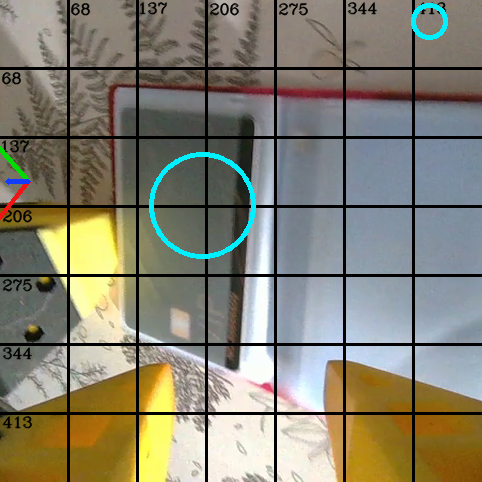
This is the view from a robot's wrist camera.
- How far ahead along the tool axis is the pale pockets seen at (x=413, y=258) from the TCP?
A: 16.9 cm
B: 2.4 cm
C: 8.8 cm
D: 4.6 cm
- B
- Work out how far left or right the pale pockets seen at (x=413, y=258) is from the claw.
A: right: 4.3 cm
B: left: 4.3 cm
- A
